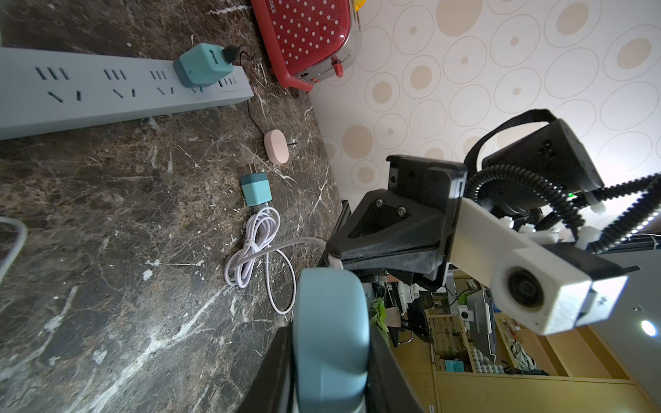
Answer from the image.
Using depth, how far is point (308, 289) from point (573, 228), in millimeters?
The distance is about 174 mm.
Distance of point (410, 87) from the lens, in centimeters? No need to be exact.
I'd estimate 68 cm.
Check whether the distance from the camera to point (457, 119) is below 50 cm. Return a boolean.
false
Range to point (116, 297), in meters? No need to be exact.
0.19 m.
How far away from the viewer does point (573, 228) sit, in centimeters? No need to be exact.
Estimated at 15 cm.
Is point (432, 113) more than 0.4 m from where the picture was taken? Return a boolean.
true
